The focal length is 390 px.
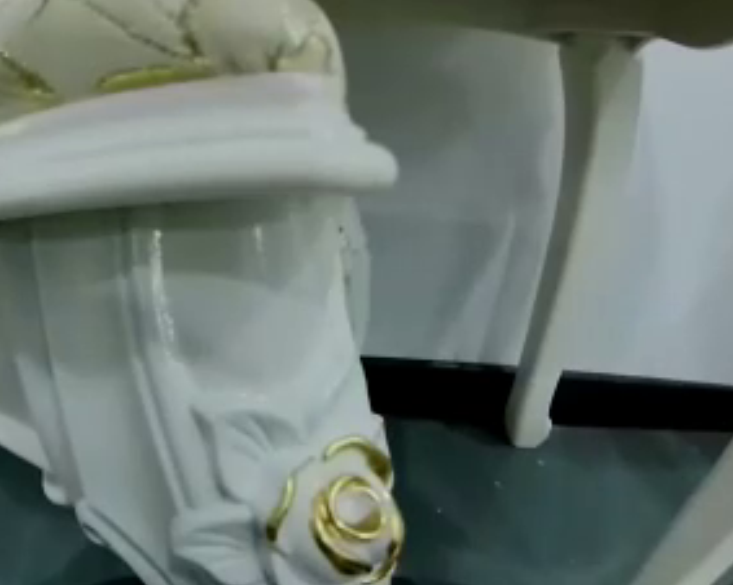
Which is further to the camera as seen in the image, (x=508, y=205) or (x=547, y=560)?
(x=508, y=205)

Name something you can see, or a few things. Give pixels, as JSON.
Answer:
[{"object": "gold rose", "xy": [350, 518]}]

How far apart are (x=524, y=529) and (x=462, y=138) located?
0.496 m

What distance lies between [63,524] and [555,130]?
2.660 ft

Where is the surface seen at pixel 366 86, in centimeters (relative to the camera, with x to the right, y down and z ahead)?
(0.7, -25.7, 49.1)

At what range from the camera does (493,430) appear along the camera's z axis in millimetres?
610

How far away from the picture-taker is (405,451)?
0.545 meters

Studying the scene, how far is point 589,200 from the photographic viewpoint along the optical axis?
0.455 meters

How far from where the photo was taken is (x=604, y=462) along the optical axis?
561 mm

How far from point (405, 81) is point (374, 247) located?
8.49 inches

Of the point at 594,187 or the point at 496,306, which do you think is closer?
the point at 594,187

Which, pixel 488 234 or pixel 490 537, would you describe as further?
pixel 488 234

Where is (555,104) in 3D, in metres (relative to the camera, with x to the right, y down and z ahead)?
(0.250, -0.250, 0.511)

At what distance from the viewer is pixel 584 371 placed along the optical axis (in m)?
0.629

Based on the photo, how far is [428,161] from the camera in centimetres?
52.9

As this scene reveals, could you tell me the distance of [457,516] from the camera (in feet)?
1.454

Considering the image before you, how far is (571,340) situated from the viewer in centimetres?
50.8

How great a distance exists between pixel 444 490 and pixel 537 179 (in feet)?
1.420
